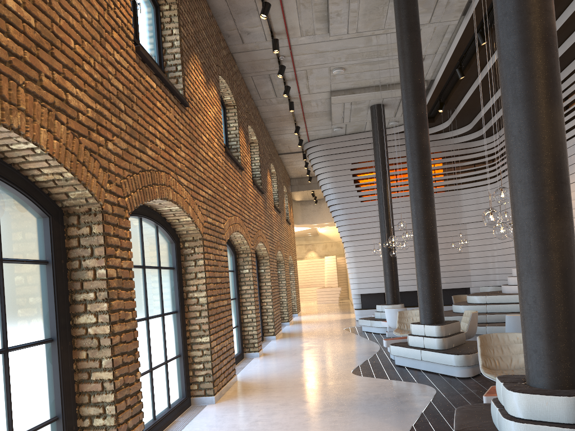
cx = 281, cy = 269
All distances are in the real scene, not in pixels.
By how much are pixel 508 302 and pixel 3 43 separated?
9.88 m

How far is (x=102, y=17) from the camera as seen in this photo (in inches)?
159

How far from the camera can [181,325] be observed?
21.1ft

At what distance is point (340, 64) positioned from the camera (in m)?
10.7

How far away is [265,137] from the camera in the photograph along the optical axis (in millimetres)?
14499

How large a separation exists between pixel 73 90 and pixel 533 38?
3.14 meters

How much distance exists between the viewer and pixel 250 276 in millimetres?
10362

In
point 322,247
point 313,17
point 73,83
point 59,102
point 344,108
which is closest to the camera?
point 59,102

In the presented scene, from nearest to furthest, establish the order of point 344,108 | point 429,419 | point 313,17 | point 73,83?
point 73,83 < point 429,419 < point 313,17 < point 344,108

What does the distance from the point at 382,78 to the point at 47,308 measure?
10259 millimetres

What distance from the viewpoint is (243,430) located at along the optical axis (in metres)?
5.27

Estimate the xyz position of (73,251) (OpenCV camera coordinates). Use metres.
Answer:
(-1.59, -0.14, 3.78)

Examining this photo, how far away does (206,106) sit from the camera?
7385 millimetres

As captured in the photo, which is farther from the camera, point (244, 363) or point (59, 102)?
point (244, 363)

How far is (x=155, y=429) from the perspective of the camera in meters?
5.28

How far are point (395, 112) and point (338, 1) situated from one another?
20.4 ft

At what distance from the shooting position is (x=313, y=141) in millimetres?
16507

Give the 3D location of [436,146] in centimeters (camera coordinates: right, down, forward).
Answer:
(486, -387, 1560)

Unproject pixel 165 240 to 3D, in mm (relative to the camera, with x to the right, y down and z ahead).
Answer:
(-1463, -361, 6255)

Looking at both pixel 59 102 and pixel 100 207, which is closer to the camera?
pixel 59 102

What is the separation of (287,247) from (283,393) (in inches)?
477

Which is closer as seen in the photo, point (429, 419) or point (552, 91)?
point (552, 91)

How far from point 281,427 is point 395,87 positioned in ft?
31.5
